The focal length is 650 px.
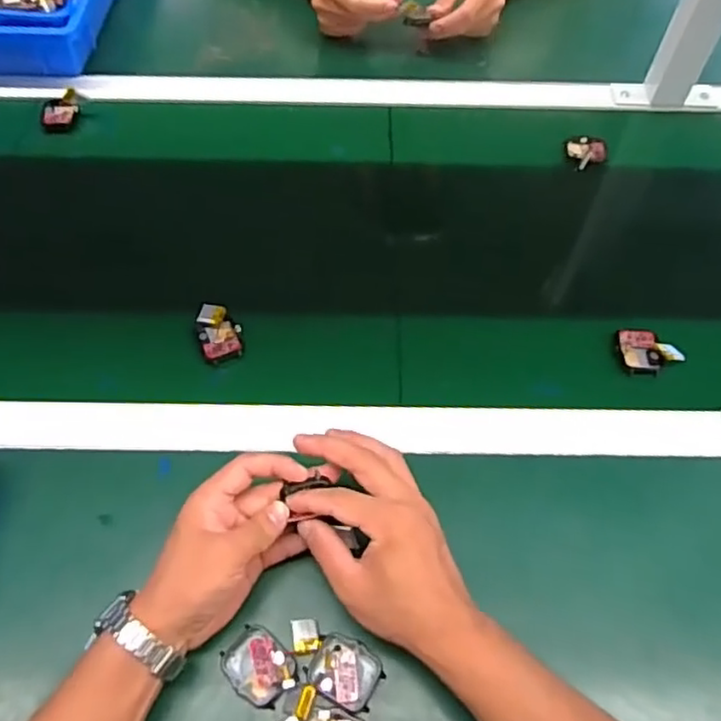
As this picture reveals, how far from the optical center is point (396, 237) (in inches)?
43.84

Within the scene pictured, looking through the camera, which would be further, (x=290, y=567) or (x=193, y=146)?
(x=193, y=146)

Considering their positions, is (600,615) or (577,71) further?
(577,71)

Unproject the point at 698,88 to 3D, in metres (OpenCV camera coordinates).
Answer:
(0.389, -0.313, 0.757)

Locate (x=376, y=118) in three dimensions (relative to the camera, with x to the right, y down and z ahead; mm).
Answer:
(18, -273, 737)

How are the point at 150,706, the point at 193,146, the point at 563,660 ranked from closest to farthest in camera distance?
1. the point at 150,706
2. the point at 563,660
3. the point at 193,146

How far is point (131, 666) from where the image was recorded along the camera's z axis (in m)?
0.379

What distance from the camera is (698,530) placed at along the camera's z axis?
19.44 inches

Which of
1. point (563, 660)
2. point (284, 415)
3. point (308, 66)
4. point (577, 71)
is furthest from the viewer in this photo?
point (577, 71)

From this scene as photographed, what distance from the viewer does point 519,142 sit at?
2.749 feet

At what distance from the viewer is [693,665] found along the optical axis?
1.458 ft

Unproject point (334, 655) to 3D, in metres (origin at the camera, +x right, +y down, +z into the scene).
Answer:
(-0.017, 0.194, 0.426)

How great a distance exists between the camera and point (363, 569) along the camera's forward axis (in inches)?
15.53

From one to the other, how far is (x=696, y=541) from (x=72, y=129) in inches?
28.35

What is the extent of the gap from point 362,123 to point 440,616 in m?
0.548

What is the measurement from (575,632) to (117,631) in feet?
0.994

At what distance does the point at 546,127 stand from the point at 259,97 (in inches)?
14.10

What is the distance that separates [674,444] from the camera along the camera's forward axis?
20.68 inches

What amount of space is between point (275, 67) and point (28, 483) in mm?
575

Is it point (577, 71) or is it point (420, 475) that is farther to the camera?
point (577, 71)

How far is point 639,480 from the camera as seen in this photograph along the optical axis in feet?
1.684

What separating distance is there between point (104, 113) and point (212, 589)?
55.4 cm

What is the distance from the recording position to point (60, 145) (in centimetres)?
70.7
